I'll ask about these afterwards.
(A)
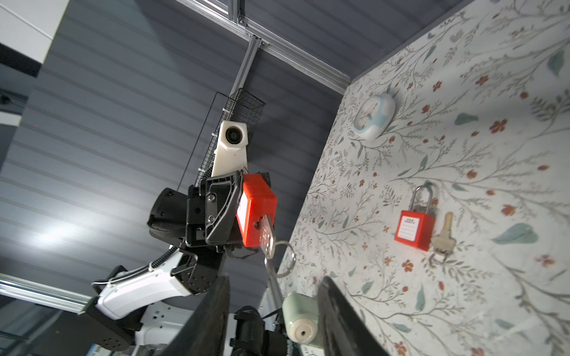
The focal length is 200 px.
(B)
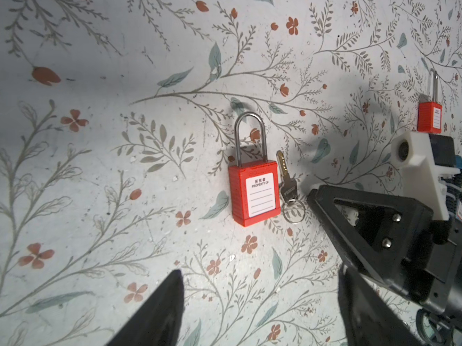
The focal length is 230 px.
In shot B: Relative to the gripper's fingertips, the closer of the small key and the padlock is the padlock.
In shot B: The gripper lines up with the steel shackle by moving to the left.
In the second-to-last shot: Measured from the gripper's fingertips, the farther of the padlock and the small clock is the small clock.
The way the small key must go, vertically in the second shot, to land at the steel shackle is up.
